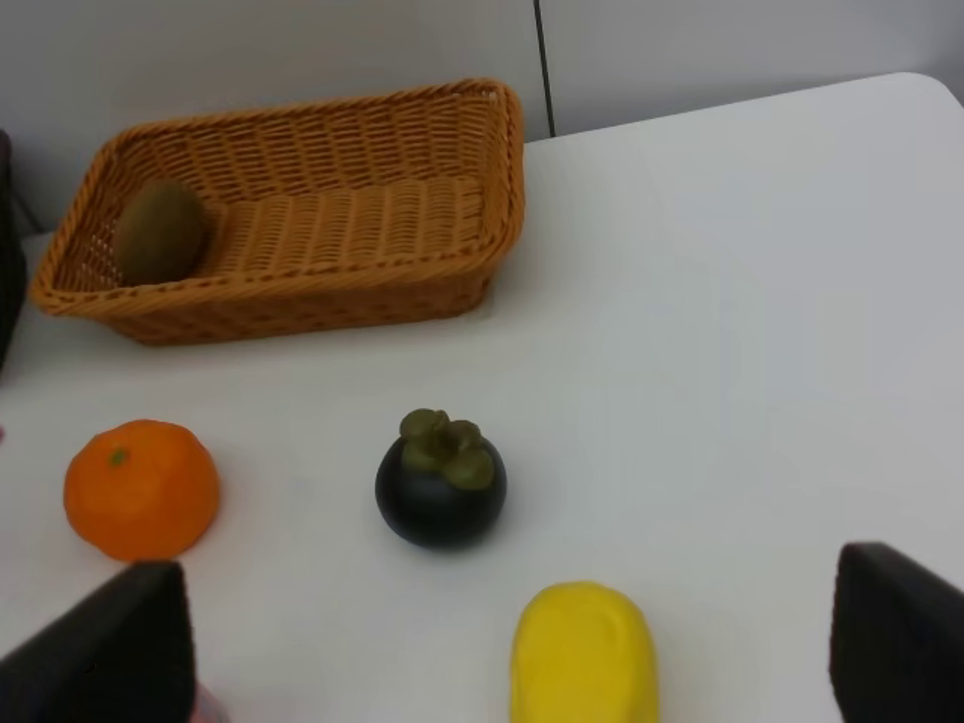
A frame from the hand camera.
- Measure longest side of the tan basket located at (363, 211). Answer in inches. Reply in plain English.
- Based on the photo, the length of the tan basket located at (363, 211) is estimated at 11.4 in.
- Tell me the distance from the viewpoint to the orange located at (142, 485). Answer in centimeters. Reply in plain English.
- The estimated depth of the orange located at (142, 485) from the camera is 44.1 cm.
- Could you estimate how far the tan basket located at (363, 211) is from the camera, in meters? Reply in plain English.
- From the viewpoint of this photo, the tan basket located at (363, 211) is 0.663 m away.
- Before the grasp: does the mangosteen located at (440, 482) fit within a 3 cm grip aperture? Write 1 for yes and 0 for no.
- 0
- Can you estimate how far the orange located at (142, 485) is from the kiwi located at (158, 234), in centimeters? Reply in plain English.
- The kiwi located at (158, 234) and the orange located at (142, 485) sit about 22.1 cm from each other.
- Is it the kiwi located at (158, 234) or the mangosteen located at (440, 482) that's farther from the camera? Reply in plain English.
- Out of the kiwi located at (158, 234) and the mangosteen located at (440, 482), the one further from the camera is the kiwi.
